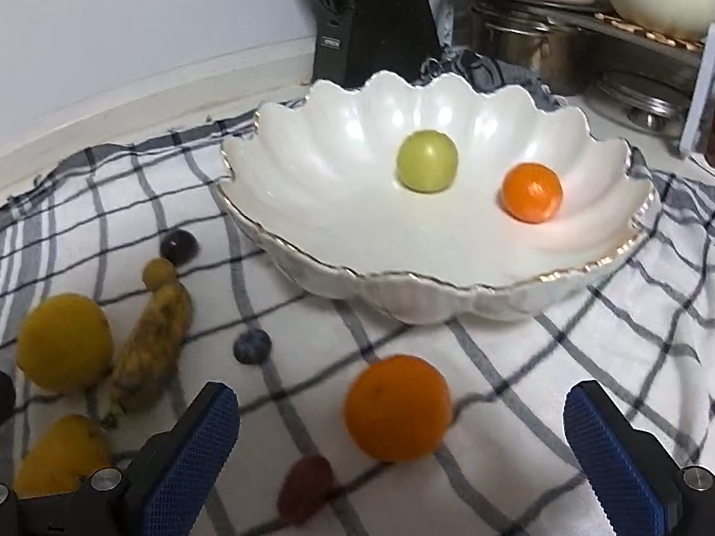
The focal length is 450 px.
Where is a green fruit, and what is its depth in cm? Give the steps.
Pixel: (428, 156)
Endpoints: (427, 130), (427, 193)
Apparent size = 193 - 130 = 63 px
Physical size ≈ 4.8 cm
Depth = focal length · physical size / apparent size = 450 · 4.8 / 63 = 34.3 cm
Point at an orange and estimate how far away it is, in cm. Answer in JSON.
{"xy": [396, 411], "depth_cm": 17.0}
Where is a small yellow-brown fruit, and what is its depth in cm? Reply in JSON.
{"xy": [63, 339], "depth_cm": 17.8}
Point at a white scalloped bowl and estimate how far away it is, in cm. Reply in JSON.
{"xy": [312, 189], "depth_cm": 33.6}
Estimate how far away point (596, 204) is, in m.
0.296
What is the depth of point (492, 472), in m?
0.182
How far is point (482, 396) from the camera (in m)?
0.215
